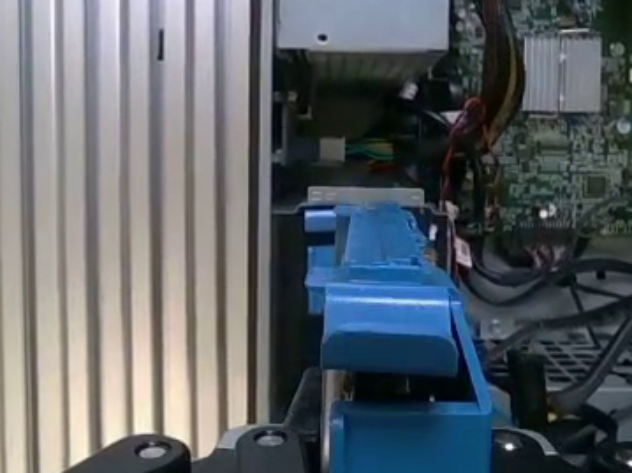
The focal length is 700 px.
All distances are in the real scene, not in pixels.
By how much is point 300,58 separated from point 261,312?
9.8cm

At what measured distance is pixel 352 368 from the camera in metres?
0.109

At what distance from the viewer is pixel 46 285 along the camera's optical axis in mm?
423

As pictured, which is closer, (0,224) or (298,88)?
(298,88)

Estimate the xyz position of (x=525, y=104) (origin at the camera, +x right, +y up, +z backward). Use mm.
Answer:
(116, 74, -382)

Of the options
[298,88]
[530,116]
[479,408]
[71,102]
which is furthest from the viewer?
[71,102]

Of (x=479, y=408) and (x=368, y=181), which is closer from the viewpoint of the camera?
(x=479, y=408)

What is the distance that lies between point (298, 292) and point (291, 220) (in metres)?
0.028

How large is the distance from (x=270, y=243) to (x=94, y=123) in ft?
0.688

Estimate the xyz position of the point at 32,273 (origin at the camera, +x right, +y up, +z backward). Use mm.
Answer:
(-170, -22, -422)

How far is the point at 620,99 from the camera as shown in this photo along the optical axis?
387mm

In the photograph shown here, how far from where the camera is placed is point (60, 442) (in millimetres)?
434

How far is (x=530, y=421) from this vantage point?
0.215 meters

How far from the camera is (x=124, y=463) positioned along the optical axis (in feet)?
0.362

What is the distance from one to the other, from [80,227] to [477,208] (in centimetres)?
23.3

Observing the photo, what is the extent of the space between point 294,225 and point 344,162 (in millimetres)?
66

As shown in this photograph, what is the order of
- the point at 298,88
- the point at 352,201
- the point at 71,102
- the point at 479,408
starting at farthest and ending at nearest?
the point at 71,102, the point at 298,88, the point at 352,201, the point at 479,408

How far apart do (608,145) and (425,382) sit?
0.324 meters

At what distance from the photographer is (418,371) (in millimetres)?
108

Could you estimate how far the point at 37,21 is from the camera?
407 millimetres

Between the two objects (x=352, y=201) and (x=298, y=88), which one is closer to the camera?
(x=352, y=201)

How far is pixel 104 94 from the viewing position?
1.357 feet

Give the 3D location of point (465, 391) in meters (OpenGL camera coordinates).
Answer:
(0.024, -0.025, -0.114)
